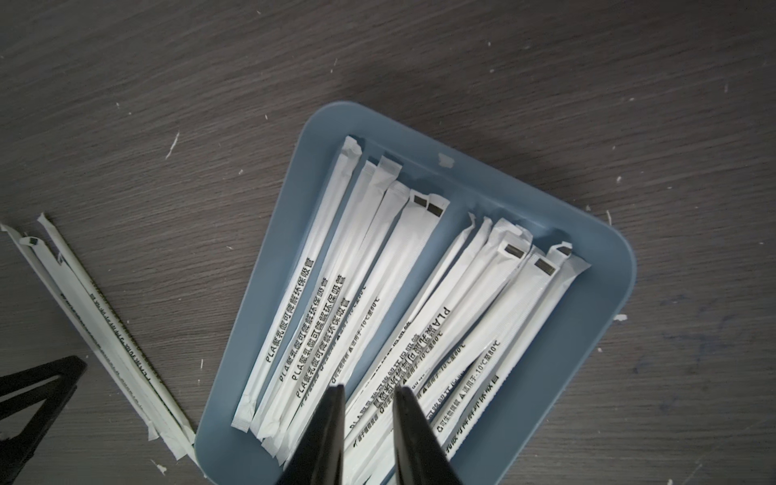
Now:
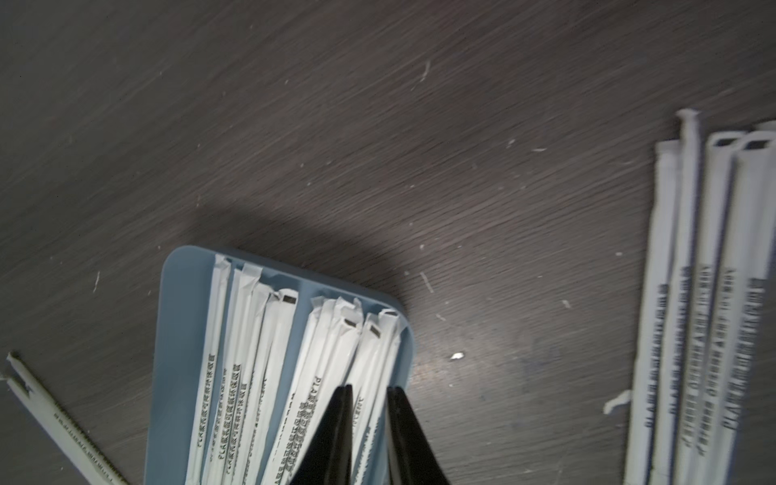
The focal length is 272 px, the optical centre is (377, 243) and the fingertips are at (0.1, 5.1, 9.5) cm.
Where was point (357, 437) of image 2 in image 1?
[478, 385]
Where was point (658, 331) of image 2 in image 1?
out of view
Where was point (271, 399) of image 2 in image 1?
[376, 324]
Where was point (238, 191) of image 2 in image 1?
[392, 63]
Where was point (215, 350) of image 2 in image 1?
[316, 254]
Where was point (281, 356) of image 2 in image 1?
[403, 276]
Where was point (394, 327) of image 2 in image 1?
[566, 268]
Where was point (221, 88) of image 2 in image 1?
out of view
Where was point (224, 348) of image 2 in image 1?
[328, 253]
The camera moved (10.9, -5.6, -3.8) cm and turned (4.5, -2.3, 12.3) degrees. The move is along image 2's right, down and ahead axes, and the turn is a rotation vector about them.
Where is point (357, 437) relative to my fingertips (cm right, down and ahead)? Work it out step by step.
Same point in image 1: (478, 385)
Lens distortion: small
Without the rotation = (478, 385) rotated by (-4.5, 2.3, -12.3) degrees = (527, 388)
Parallax in x = 527 - 357 = 170 px
Pixels from centre = 527 - 377 = 150 px
Depth = (focal length · move right - pixels from centre · move ahead) / parallax = (272 · 10.9 - 150 · (-3.8)) / 170 = (2964.8 - (-570)) / 170 = 3534.8 / 170 = 20.8 cm
Right of the camera ≈ -1.5 cm
Down from the camera ≈ 13.8 cm
Offset = (right, down, depth) - fingertips = (-1.5, 13.8, 20.8) - (0.1, 5.1, 9.5) = (-1.6, 8.7, 11.3) cm
Between the fingers? no
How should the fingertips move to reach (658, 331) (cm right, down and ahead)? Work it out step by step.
Same point in image 1: out of view, so can't triangulate
Estimated depth ≈ 17.2 cm
Right of the camera ≈ 17.9 cm
Down from the camera ≈ 5.2 cm
Offset = (right, down, depth) - fingertips = (17.9, 5.2, 17.2) - (0.1, 5.1, 9.5) = (17.8, 0.1, 7.7) cm
Between the fingers? no
